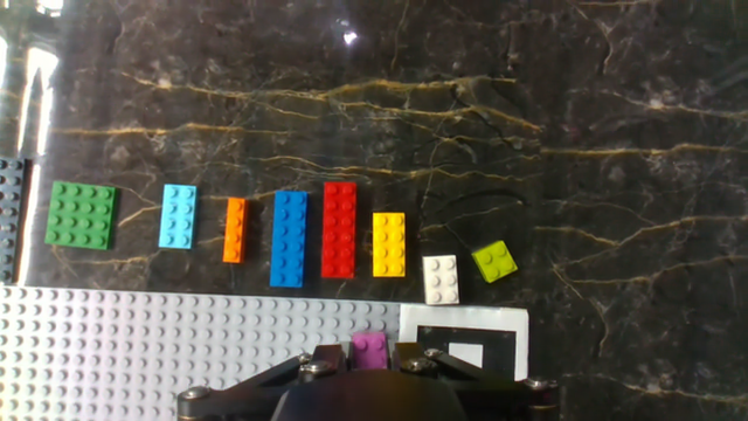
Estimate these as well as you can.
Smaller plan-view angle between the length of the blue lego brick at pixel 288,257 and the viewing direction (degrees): 0
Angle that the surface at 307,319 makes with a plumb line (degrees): 89
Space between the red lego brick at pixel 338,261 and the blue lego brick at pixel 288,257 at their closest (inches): 0.3
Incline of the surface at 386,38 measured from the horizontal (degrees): 0
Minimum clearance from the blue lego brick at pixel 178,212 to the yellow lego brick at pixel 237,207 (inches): 0.7
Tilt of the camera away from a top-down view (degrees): 3
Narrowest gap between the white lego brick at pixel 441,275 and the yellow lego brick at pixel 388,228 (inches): 0.4
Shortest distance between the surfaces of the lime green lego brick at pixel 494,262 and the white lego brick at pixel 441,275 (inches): 0.4
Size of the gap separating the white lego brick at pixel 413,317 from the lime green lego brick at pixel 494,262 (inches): 0.5
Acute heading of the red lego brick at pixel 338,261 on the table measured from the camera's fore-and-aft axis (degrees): 0
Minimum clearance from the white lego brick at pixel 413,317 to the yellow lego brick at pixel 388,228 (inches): 0.6
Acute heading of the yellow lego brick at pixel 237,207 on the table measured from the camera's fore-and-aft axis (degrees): 1
